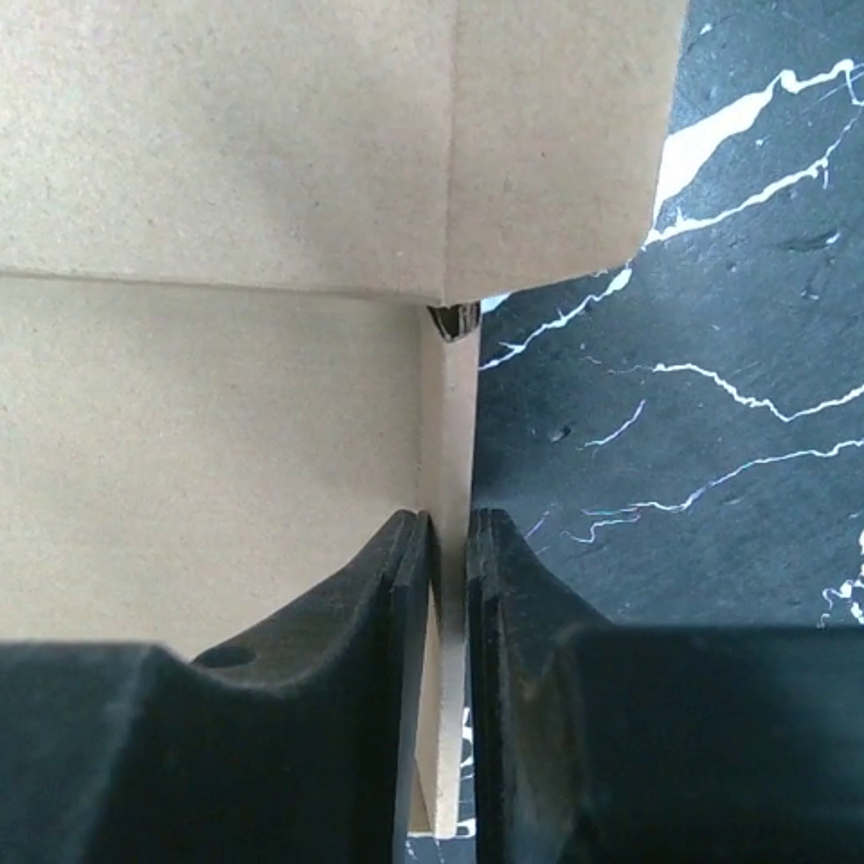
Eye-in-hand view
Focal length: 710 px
The depth of the plain brown corrugated-cardboard paper box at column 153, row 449 is 14.7 centimetres.
The depth of the cardboard at column 434, row 152 is 8.9 centimetres.
The sideways correction needed to align the end effector with the plain brown corrugated-cardboard paper box is 6.1 centimetres to the left.
